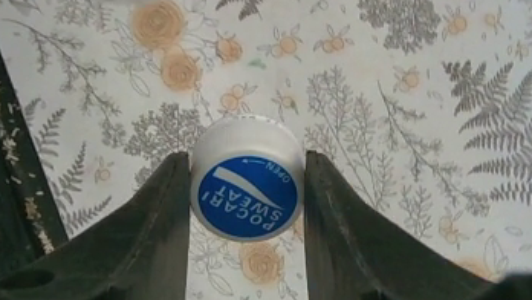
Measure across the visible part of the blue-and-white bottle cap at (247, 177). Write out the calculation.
Real size: about 3.0 cm
Opposite edges: (247, 115), (247, 241)
Size in pixels = 241 - 115 = 126 px
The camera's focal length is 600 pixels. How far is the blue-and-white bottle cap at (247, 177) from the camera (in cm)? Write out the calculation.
Distance from the camera = focal length * real size / size in pixels = 600 * 3.0 / 126 = 14.3 cm
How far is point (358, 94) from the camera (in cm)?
44.1
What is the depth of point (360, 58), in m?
0.447
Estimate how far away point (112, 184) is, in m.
0.421
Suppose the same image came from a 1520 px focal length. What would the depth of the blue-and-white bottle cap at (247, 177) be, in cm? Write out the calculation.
Distance from the camera = focal length * real size / size in pixels = 1520 * 3.0 / 126 = 36.2 cm
